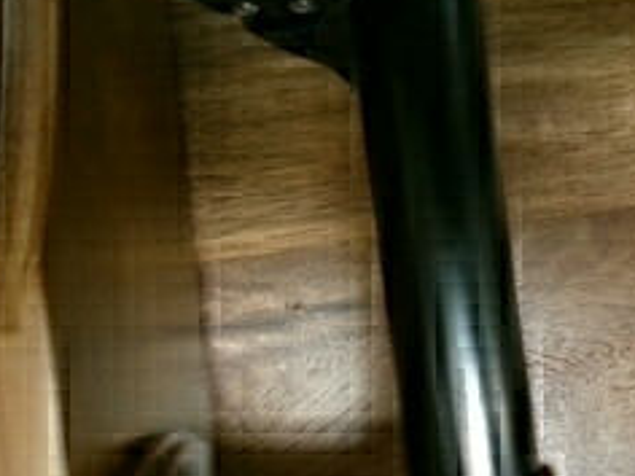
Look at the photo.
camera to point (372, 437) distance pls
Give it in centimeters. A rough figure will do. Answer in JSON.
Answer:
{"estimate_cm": 19}
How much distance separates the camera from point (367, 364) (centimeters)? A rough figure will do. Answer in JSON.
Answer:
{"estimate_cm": 19}
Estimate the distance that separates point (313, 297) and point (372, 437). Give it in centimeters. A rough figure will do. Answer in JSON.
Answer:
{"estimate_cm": 4}
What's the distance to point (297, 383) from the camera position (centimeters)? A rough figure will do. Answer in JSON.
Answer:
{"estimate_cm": 19}
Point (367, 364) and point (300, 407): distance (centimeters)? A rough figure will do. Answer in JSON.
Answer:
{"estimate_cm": 2}
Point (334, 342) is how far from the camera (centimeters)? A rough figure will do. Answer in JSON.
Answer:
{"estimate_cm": 19}
